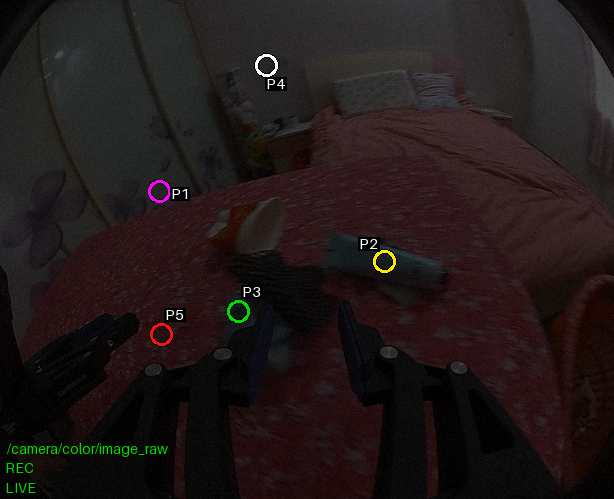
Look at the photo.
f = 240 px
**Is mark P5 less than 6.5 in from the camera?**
No.

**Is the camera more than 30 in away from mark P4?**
Yes.

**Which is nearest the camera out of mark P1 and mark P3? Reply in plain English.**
Mark P3, I think.

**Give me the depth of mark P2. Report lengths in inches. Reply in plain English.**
The depth is 7.5 in.

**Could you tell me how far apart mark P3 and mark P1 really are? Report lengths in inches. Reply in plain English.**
~54.0 in

